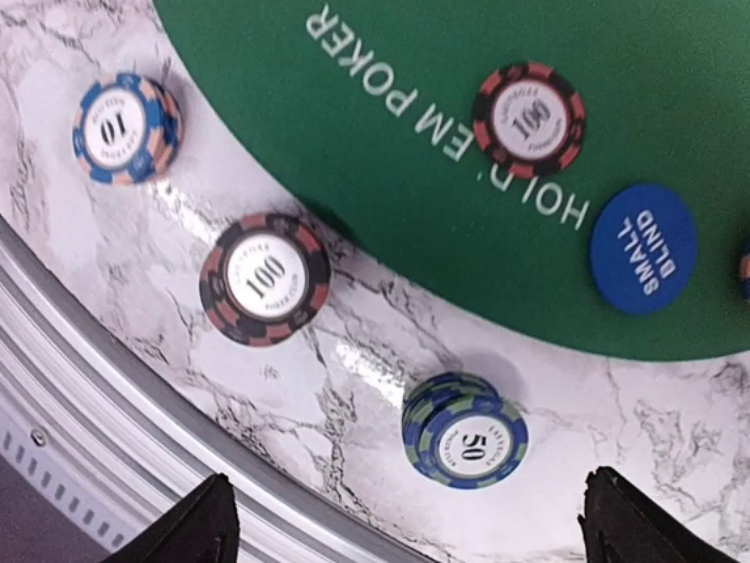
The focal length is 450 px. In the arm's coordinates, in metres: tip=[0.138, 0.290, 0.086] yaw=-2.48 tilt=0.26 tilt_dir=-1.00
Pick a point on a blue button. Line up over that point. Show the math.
Blue button: pixel (644, 241)
Where the gripper would land: (405, 376)
Gap right in the picture ≈ 0.088 m
Gap up in the picture ≈ 0.051 m
Picture right, in the arm's axes = (cos(yaw), sin(yaw)) = (cos(-2.48), sin(-2.48)) = (-0.789, -0.614)
Picture up, in the arm's axes = (-sin(yaw), cos(yaw)) = (0.614, -0.789)
Move = gap right · picture right + gap up · picture up = 0.088 · (-0.789, -0.614) + 0.051 · (0.614, -0.789) = (-0.038, -0.094) m
New position = tip + move = (0.138, 0.290) + (-0.038, -0.094) = (0.100, 0.196) m
Length of the move = √((-0.038)² + (-0.094)²) = 0.101 m
Lined up before moving (within 0.02 m)? 0.101 ≥ 0.02, so no
